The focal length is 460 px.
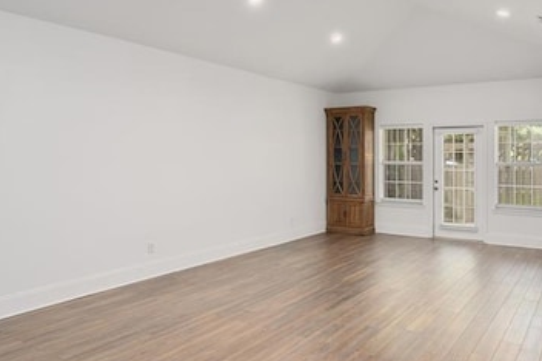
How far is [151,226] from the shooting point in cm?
580

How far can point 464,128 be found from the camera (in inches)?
295

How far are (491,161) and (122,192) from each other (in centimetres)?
561

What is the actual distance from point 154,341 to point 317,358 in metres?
1.34

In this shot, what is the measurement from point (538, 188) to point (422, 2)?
3495 millimetres

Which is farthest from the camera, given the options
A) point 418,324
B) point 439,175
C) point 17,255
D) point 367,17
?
point 439,175

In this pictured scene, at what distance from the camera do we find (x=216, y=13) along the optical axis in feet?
17.2

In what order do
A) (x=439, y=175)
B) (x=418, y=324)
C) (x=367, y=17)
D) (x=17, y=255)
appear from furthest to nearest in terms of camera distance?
(x=439, y=175), (x=367, y=17), (x=17, y=255), (x=418, y=324)

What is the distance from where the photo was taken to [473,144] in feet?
24.4

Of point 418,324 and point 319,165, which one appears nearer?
point 418,324

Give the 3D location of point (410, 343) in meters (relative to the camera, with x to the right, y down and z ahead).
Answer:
(1.11, 1.27, 3.57)

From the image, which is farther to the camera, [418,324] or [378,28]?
[378,28]

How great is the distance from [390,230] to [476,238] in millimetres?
1587

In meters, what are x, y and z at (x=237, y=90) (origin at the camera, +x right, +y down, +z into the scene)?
(-0.46, -1.36, 6.90)

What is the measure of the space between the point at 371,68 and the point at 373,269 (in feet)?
12.1

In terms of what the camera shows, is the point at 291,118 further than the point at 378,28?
Yes

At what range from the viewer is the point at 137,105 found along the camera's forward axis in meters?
5.57

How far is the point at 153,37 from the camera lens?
17.9 feet

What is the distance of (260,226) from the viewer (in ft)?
24.3

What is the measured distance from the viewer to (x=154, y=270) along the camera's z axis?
230 inches

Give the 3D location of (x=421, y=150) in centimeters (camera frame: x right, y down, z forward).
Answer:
(275, -55, 803)

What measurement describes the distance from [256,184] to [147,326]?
341 cm

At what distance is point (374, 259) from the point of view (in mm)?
6402
